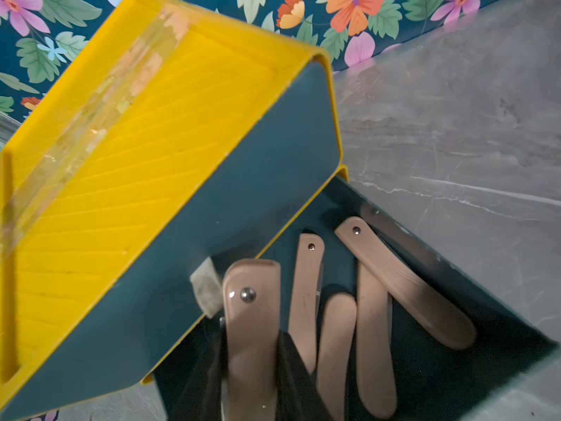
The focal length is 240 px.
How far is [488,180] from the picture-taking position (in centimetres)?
26.2

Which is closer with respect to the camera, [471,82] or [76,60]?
[76,60]

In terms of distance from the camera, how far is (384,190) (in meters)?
0.292

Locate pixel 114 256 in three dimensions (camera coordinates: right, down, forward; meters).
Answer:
(-0.064, 0.017, 0.084)

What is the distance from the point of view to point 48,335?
8.3 cm

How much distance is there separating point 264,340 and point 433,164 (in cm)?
28.2

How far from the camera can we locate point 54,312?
0.283 feet

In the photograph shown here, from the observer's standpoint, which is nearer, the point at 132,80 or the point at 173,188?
the point at 173,188

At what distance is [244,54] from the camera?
96 millimetres

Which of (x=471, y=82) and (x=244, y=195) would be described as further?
(x=471, y=82)

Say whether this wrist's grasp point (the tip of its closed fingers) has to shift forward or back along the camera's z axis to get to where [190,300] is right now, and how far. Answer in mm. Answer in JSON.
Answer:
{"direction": "forward", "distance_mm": 26}

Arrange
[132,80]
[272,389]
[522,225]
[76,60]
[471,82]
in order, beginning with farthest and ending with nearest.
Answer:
[471,82]
[522,225]
[76,60]
[132,80]
[272,389]

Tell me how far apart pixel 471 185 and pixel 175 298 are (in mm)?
297

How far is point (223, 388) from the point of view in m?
0.079

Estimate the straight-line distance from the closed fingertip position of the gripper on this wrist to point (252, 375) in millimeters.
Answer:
14

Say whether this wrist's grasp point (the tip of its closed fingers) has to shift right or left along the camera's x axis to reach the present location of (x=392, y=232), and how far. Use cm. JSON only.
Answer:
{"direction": "right", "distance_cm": 8.0}

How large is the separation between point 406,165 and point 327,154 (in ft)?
0.691

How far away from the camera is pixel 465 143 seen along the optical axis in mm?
282

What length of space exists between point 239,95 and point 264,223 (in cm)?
5.8

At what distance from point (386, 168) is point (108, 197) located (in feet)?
0.949

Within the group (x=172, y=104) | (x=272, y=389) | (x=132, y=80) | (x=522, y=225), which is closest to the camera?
(x=272, y=389)

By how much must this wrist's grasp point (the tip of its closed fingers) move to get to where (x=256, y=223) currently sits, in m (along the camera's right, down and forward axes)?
(-0.002, -0.045, 0.023)

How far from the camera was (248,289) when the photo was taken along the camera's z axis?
3.08 inches

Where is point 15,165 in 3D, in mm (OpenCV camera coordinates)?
(-206, -33, 159)

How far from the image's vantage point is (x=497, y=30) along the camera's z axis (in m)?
0.318

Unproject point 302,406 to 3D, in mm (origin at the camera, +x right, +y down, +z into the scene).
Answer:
(5, 47, 61)

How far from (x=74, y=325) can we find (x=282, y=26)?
1.247 ft
